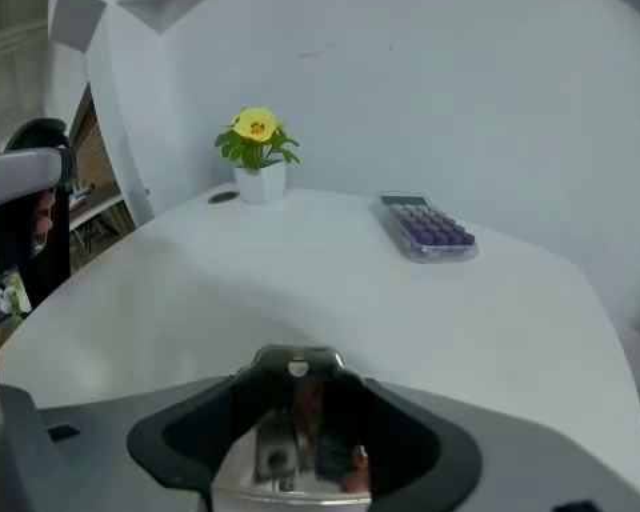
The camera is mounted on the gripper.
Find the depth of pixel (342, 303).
17.3 cm.
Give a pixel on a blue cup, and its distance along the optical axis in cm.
Not in view.
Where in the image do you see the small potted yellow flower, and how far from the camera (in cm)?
(259, 159), 29.3 cm
